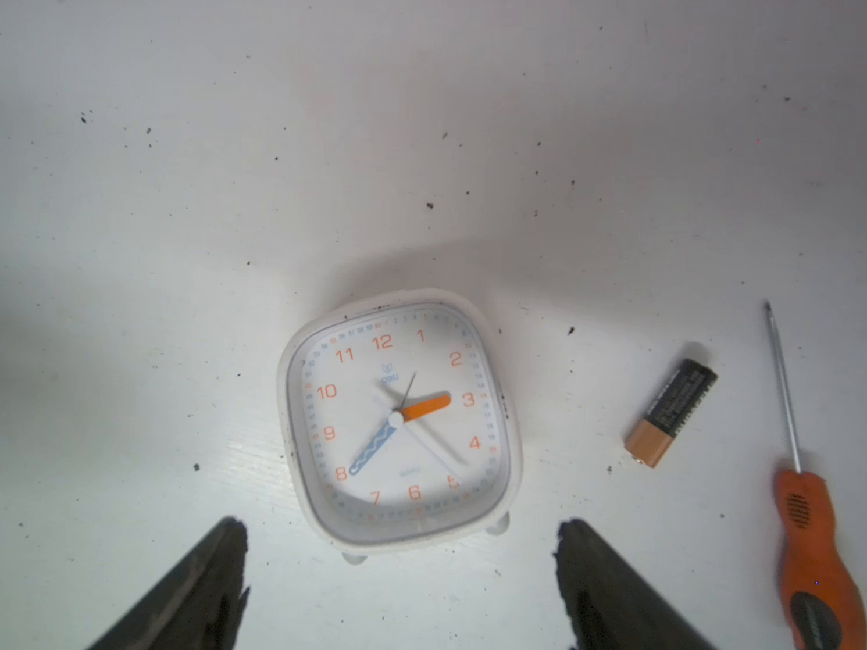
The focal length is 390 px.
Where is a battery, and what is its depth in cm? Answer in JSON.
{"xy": [671, 414], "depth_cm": 17.2}
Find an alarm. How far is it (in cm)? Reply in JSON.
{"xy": [400, 421], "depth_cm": 15.3}
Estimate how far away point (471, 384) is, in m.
0.155
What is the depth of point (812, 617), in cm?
16.9
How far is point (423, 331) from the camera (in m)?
0.159
